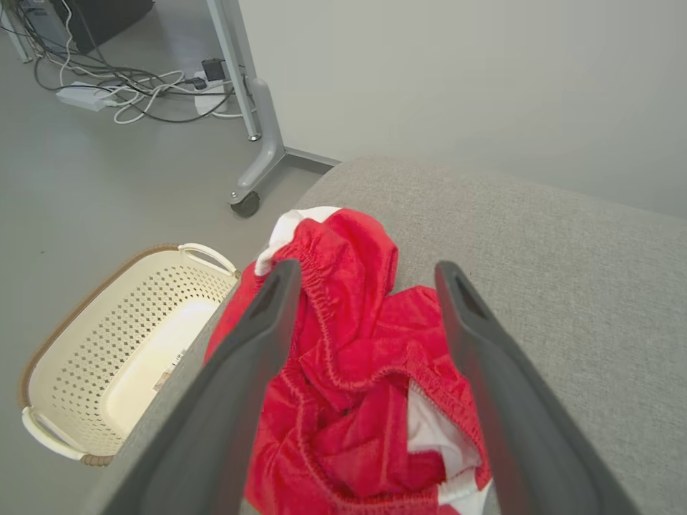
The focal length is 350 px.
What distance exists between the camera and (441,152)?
0.69 metres

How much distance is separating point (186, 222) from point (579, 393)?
89.6 centimetres

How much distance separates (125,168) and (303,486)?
3.769 feet

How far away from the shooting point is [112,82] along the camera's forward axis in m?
1.40

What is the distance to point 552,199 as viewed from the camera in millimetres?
348

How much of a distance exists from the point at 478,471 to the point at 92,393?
624mm

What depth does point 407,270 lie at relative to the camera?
29.9cm

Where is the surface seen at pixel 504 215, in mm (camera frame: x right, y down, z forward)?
(158, -42, 331)

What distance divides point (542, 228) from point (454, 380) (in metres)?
0.20

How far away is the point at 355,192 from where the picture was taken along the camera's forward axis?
383mm

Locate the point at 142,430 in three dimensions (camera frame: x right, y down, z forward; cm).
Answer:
(-14.6, 12.7, 27.1)

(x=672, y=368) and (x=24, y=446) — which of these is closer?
(x=672, y=368)

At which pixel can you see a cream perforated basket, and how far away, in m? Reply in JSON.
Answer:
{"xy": [129, 315], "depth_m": 0.640}

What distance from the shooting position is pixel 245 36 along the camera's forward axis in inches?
28.30

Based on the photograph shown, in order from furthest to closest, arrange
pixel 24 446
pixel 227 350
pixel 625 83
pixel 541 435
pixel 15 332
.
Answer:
pixel 15 332
pixel 24 446
pixel 625 83
pixel 227 350
pixel 541 435

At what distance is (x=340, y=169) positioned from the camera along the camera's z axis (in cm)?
43.3

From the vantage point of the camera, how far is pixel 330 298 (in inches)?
8.99

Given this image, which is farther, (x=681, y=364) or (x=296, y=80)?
(x=296, y=80)
